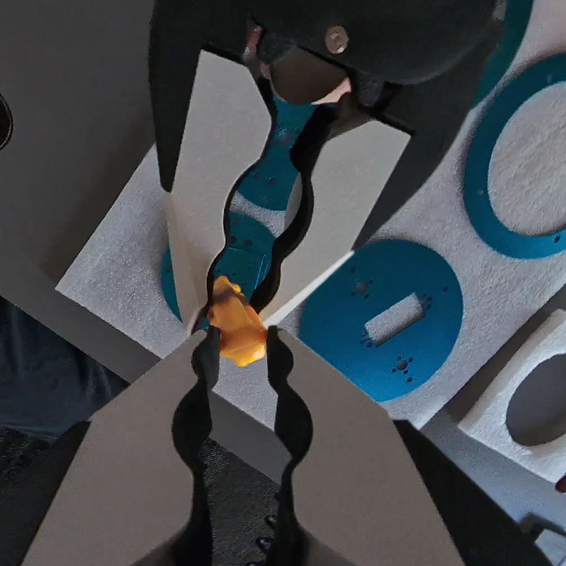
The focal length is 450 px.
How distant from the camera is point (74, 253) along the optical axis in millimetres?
271

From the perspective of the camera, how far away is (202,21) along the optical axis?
0.436ft

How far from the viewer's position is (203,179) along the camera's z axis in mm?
151

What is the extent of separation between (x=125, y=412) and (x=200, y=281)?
8.2 cm

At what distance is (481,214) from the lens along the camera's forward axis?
1.053 feet

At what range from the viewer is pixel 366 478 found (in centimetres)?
7.7

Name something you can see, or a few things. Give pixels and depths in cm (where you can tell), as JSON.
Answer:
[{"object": "blue ring", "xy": [553, 154]}, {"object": "white foam sheet", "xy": [438, 209], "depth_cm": 31.6}, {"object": "yellow handle", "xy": [239, 330], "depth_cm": 14.9}, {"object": "blue slotted disc", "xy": [380, 318], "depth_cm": 32.3}]

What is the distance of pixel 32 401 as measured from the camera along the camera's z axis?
1.389 ft

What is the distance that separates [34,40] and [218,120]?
0.547 ft

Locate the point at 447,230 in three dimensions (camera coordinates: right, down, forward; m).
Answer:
(0.107, -0.029, 0.320)

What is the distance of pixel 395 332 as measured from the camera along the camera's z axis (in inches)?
12.93

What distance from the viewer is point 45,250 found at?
10.47 inches

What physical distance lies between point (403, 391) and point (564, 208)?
16.4 centimetres

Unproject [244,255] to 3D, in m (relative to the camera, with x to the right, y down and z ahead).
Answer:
(-0.026, -0.013, 0.289)
